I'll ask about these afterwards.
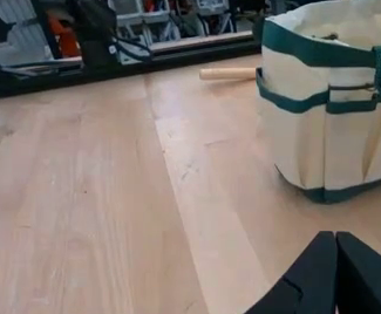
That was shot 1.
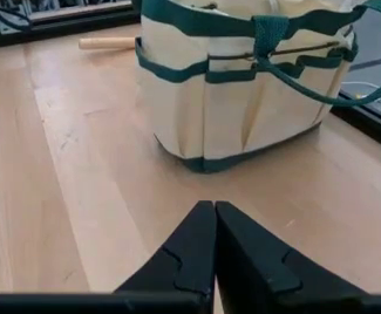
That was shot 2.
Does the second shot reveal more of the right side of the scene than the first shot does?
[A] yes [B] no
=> A
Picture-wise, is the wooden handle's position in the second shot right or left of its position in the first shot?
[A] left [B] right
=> A
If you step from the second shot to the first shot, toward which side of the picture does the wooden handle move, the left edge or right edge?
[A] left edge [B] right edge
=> B
